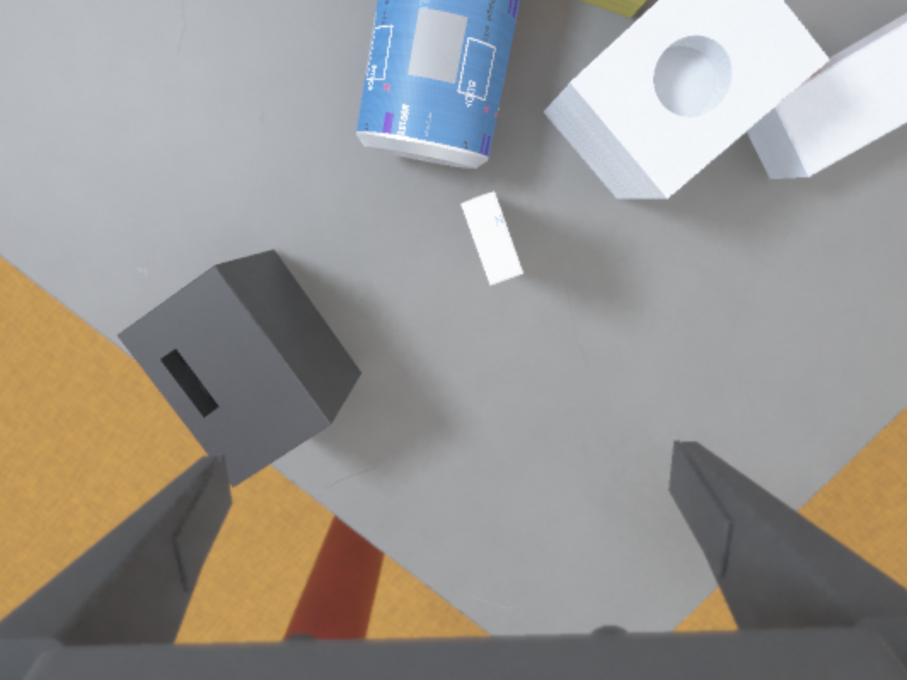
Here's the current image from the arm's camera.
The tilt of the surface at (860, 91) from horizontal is 0 deg.
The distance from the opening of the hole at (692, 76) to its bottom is 1.5cm.
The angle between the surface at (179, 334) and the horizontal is 0 deg.
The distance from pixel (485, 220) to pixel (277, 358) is 8.8cm.
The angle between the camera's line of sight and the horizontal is 78 deg.
